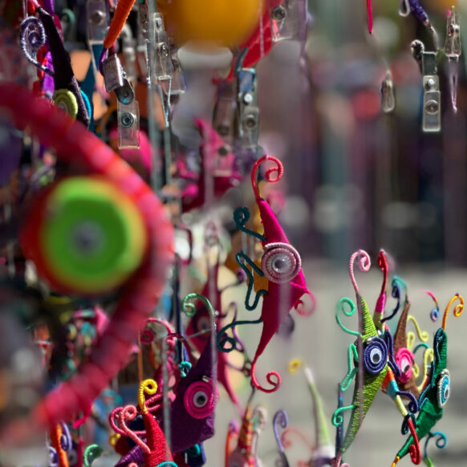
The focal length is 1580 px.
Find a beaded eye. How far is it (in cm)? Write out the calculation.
Location: (84, 237)
Edge pixels: (29, 220), (144, 253)
Size in the image = √((144 − 29)² + (253 − 220)²) = 120 px
True size ≈ 3.0 cm
Depth = focal length × true size ÷ size in the image = 1580 × 3.0 ÷ 120 = 39.5 cm
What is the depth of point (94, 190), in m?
0.39
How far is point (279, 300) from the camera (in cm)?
54.1
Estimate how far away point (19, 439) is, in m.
0.41
